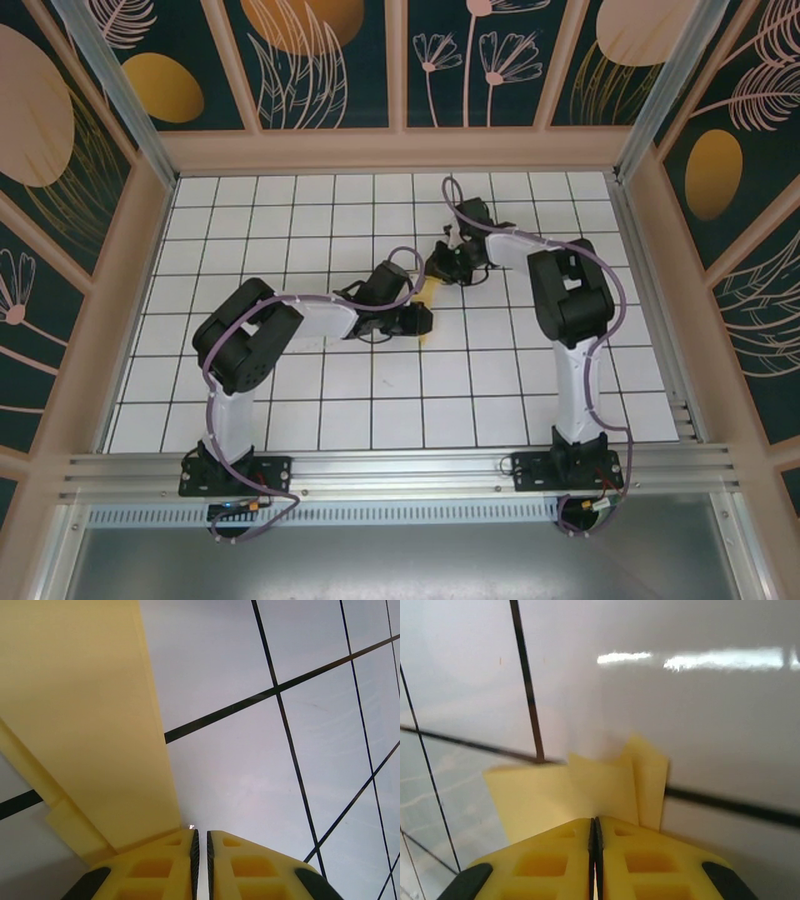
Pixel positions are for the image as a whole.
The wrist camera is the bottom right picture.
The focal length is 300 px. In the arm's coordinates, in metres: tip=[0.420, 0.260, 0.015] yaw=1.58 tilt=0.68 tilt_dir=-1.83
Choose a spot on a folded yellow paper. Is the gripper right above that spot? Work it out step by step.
Folded yellow paper: at (590, 786)
Going straight down, the gripper lands at: (599, 829)
Offset right in the picture ~ -0.002 m
Offset up in the picture ~ 0.015 m
Picture right, in the arm's axes = (cos(yaw), sin(yaw)) = (cos(1.58), sin(1.58)) = (-0.009, 1.000)
Picture up, in the arm's axes = (-sin(yaw), cos(yaw)) = (-1.000, -0.009)
Move = offset right * picture right + offset up * picture up = -0.002 * (-0.009, 1.000) + 0.015 * (-1.000, -0.009) = (-0.015, -0.002) m
Target = tip + move = (0.420, 0.260) + (-0.015, -0.002) = (0.405, 0.258) m
Length of the move = sqrt((-0.015)**2 + (-0.002)**2) = 0.015 m
Lined up (within 0.02 m)? 0.015 < 0.02, so yes
